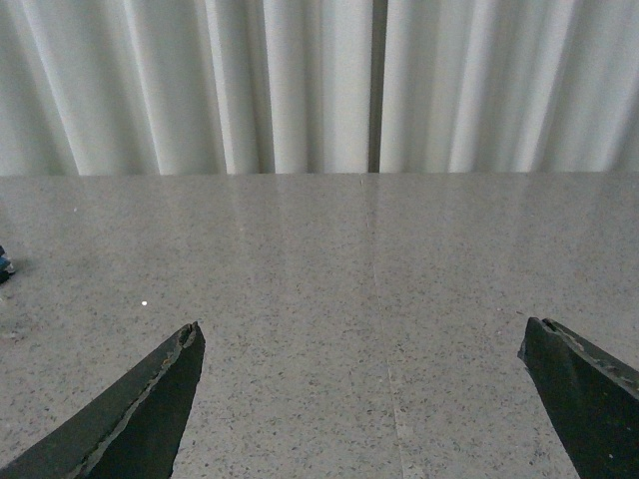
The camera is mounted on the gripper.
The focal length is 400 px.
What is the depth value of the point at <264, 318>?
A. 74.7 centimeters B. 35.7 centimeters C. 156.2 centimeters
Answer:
B. 35.7 centimeters
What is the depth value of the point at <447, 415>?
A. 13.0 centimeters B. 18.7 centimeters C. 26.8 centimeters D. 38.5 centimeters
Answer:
C. 26.8 centimeters
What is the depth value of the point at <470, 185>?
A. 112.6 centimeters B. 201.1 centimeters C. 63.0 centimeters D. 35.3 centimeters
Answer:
C. 63.0 centimeters
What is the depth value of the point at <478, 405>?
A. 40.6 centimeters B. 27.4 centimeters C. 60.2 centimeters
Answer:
B. 27.4 centimeters
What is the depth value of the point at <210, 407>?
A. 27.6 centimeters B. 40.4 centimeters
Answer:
A. 27.6 centimeters
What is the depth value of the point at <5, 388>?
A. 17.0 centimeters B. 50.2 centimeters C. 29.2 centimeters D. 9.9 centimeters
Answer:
C. 29.2 centimeters
